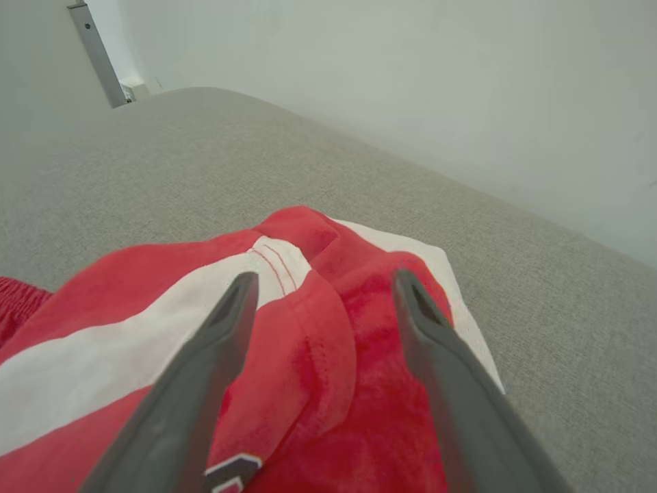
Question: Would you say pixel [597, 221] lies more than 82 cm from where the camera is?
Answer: Nope

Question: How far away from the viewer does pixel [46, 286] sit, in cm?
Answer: ~21.7 cm

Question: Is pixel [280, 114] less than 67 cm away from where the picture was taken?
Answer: Yep

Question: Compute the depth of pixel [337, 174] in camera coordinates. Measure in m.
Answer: ~0.290 m

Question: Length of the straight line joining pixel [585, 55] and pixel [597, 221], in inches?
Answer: ~6.9 in

